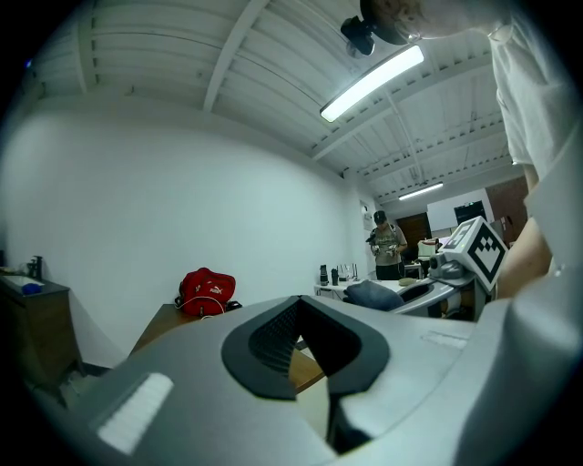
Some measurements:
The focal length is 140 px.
whether pixel column 340, row 154 is farther from the viewer than pixel column 402, row 197
Format: JSON
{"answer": false}
Which is further off, pixel column 322, row 288 or pixel column 211, row 194? Format: JSON
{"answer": "pixel column 322, row 288"}
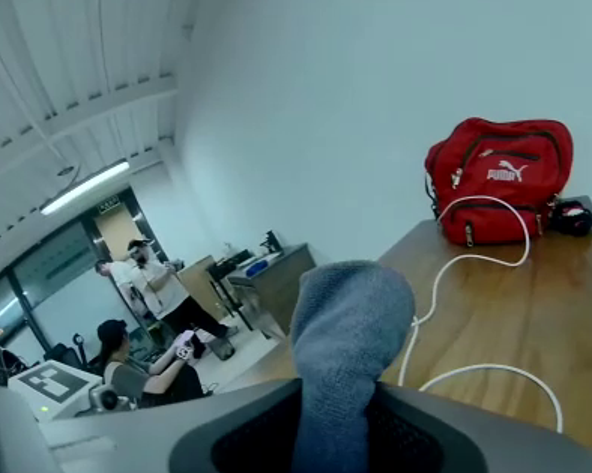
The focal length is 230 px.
whether pixel column 453, row 174 is farther from the viewer than pixel column 217, row 272
Format: JSON
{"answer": false}
Which is further off, pixel column 457, row 274 or pixel column 202, row 361? Format: JSON
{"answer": "pixel column 202, row 361"}
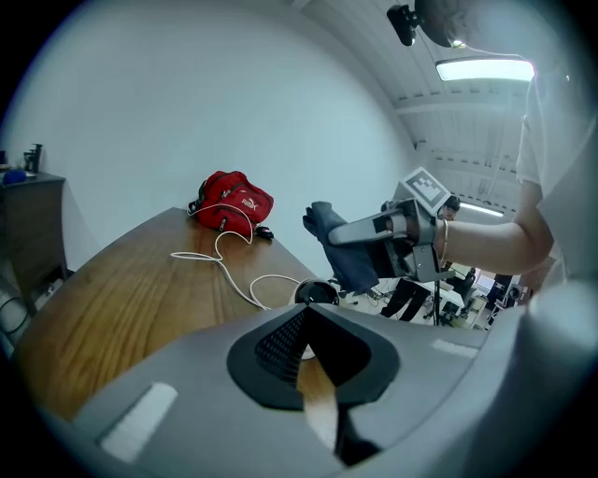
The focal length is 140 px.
whether pixel column 396, row 247 is farther from the viewer than pixel column 303, row 124
Format: JSON
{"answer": false}
Which is further off, pixel column 278, row 193 or pixel column 273, row 253? Format: JSON
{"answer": "pixel column 278, row 193"}
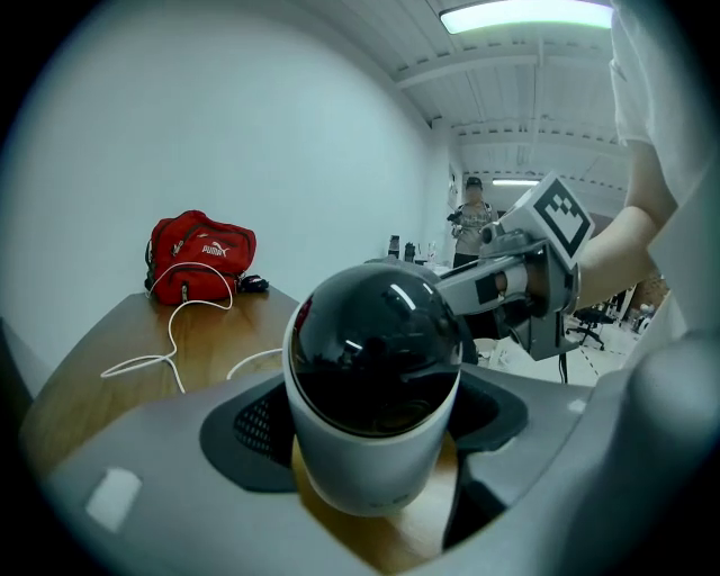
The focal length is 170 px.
whether pixel column 223, row 236 is farther from the viewer than pixel column 308, row 230
Format: JSON
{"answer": false}
Which is further off, pixel column 249, row 147 or pixel column 379, row 188? Format: JSON
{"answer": "pixel column 379, row 188"}
